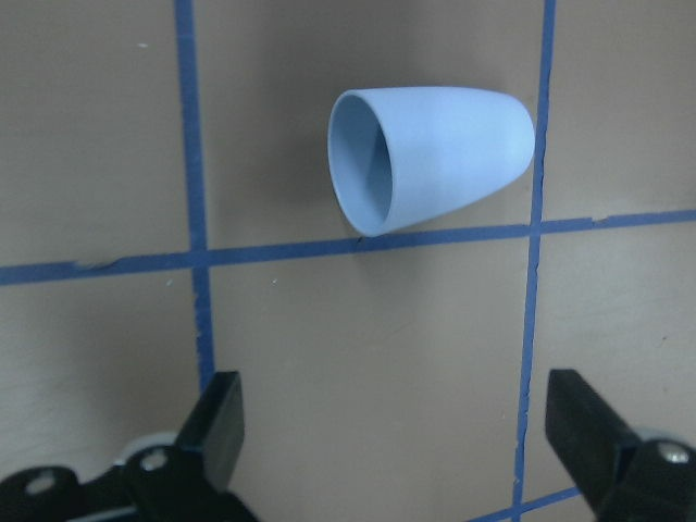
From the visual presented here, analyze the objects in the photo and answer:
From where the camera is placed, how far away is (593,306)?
411mm

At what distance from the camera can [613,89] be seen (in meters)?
0.376

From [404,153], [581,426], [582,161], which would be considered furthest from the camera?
[582,161]

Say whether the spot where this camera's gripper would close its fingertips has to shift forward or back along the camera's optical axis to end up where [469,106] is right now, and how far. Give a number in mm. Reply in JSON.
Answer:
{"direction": "forward", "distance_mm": 111}

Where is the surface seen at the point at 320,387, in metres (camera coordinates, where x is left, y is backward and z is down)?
(0.024, -0.338, 0.085)

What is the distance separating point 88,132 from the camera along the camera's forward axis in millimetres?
263

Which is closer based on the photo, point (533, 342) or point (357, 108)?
point (357, 108)

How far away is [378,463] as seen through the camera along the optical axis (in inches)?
14.45

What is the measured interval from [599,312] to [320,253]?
0.807ft

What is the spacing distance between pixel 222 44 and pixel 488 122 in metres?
0.151

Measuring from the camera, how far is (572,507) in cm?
45.1

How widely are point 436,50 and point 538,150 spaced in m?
0.105

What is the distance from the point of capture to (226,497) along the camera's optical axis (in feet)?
0.266

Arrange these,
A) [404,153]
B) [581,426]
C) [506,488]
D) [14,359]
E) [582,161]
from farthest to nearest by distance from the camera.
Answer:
[506,488]
[582,161]
[14,359]
[404,153]
[581,426]

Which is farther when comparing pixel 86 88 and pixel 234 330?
pixel 234 330

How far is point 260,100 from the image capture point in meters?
0.290

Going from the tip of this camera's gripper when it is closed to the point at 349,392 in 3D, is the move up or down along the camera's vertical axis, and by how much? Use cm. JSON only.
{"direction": "down", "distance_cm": 5.2}

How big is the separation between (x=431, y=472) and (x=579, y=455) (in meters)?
0.288

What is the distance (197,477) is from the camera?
101 millimetres

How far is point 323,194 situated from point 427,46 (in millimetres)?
114

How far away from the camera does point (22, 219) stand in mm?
260

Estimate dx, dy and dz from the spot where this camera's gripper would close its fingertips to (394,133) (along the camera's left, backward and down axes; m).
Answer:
(-0.006, -0.083, -0.099)

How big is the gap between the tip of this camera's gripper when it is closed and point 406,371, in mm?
206

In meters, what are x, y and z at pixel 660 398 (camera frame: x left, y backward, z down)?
(-0.278, -0.465, 0.128)

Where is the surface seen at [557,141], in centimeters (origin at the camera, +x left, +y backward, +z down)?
(-14.5, -36.8, -8.5)

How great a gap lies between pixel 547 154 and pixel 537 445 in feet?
0.773

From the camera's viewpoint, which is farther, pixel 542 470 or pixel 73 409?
pixel 542 470
